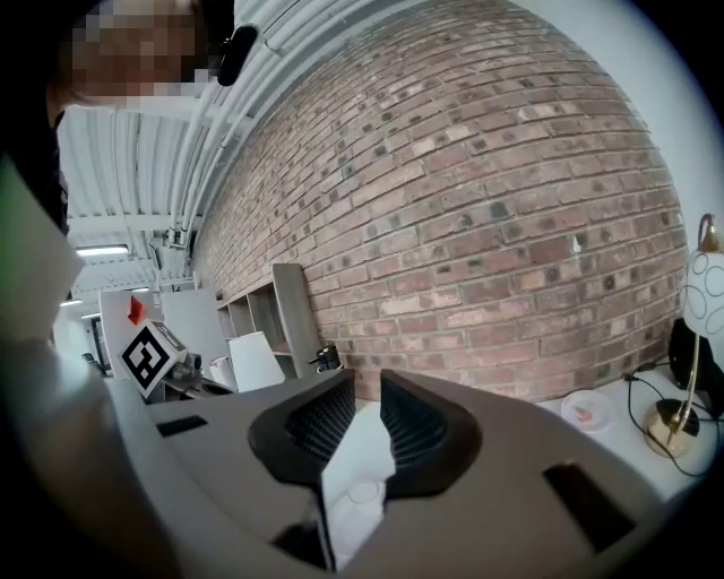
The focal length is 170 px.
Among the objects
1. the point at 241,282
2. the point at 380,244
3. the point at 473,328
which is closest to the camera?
the point at 473,328

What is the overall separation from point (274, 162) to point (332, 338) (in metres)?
0.948

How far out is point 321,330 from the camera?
664mm

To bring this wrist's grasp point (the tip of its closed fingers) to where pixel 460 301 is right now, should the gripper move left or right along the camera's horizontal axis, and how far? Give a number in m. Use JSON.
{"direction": "right", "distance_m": 0.246}

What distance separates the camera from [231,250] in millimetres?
1111

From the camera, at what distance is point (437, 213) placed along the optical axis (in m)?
0.399

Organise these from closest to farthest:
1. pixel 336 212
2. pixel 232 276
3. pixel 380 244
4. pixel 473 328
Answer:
pixel 473 328
pixel 380 244
pixel 336 212
pixel 232 276

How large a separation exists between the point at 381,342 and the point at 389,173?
517 mm

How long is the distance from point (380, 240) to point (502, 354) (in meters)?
0.455

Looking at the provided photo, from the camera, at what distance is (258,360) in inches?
17.24

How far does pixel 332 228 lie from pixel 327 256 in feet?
0.321

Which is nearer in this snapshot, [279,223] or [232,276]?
[279,223]

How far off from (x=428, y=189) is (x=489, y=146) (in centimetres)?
20.3

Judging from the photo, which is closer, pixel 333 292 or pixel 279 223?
pixel 333 292

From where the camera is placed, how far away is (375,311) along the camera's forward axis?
527mm

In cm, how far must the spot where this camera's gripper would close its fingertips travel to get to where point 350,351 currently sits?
52.8

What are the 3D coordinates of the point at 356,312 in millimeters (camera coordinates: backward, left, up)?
(-563, 30, -85)

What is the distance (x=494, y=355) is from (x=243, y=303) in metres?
1.190

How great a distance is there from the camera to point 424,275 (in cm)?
43.7

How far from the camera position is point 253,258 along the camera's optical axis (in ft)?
2.975

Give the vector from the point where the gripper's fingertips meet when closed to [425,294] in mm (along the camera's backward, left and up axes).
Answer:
(-334, -167, 33)

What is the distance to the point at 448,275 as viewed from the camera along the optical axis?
40.5cm

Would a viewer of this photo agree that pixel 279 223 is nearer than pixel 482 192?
No

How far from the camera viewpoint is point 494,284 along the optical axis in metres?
0.350

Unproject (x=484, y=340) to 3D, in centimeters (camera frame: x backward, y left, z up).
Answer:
(-37.2, -30.1, -13.6)

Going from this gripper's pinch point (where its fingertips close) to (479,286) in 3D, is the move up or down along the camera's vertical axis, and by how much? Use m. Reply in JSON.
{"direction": "up", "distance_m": 0.054}

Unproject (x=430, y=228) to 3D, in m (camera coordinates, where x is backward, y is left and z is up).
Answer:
(-0.413, -0.167, 0.151)
